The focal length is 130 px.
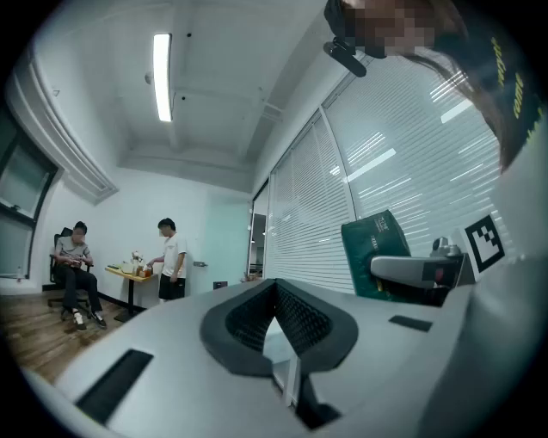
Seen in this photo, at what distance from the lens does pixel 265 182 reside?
2117 mm

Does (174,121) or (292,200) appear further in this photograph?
(174,121)

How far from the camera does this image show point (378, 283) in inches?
4.71

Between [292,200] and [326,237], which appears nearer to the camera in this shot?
[326,237]

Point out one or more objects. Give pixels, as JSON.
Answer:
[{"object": "small table", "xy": [131, 275]}]

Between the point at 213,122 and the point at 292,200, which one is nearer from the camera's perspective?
the point at 292,200

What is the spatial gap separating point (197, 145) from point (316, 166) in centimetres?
301.3

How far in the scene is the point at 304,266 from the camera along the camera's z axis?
87.3 cm

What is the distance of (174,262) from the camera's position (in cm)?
158.0

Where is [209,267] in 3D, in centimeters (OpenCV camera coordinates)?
(-107.6, 80.6, 196.8)

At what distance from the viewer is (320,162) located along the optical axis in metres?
0.900

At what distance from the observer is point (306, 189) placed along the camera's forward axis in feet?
3.336

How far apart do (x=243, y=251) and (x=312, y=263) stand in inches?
66.95

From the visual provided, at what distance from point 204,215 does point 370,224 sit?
8.132ft

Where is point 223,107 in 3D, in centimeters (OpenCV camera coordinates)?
(-90.5, -198.1, 178.2)

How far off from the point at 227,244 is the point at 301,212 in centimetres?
164.6

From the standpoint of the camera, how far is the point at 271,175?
1.853 m

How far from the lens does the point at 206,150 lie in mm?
2729
